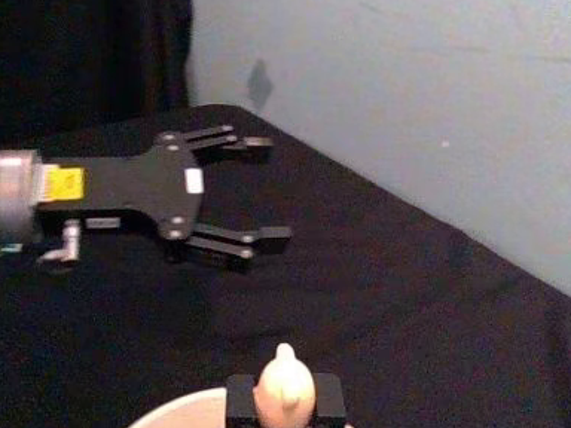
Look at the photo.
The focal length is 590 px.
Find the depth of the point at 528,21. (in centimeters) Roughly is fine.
45 centimeters
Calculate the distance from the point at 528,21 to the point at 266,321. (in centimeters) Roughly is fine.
30 centimeters
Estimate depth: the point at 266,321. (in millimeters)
450 millimeters
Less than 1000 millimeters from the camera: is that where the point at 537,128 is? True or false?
True
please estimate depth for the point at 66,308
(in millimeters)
458 millimeters
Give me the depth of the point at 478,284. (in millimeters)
485 millimeters
